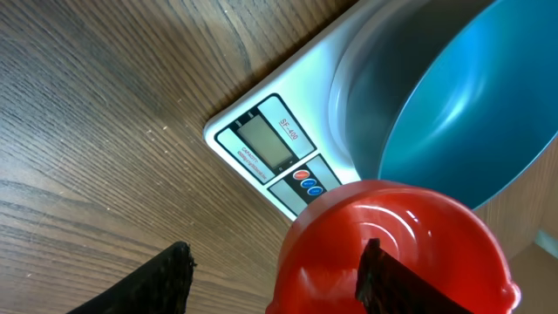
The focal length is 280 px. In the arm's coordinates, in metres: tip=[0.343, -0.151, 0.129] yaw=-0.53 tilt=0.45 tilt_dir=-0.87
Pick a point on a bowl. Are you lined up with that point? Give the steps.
Bowl: pixel (472, 113)
Where the gripper would land: (198, 104)
Gap right in the picture ≈ 0.212 m
Gap up in the picture ≈ -0.020 m
Picture right, in the arm's axes = (cos(yaw), sin(yaw)) = (cos(-0.53), sin(-0.53)) = (0.863, -0.506)
Picture up, in the arm's axes = (-sin(yaw), cos(yaw)) = (0.506, 0.863)
Move = gap right × picture right + gap up × picture up = 0.212 × (0.863, -0.506) + (-0.020) × (0.506, 0.863) = (0.173, -0.125) m
Goal = tip + move = (0.343, -0.151) + (0.173, -0.125) = (0.516, -0.276) m
Length of the move = √(0.173² + (-0.125)²) = 0.213 m
Lined up (within 0.02 m)? 0.213 ≥ 0.02, so no
